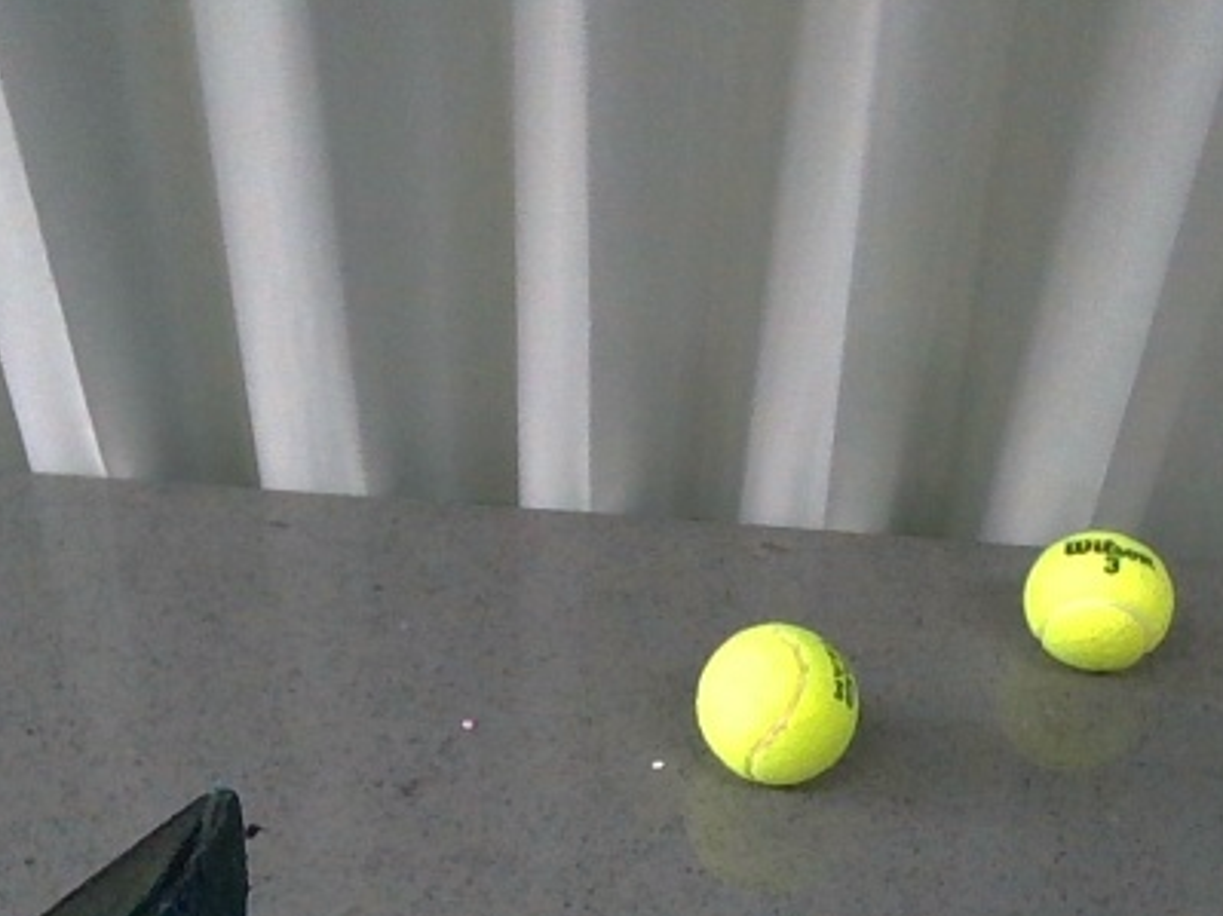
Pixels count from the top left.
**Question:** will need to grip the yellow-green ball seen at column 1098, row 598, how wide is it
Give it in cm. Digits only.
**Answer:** 6.8

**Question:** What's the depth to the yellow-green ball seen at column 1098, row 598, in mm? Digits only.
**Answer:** 580

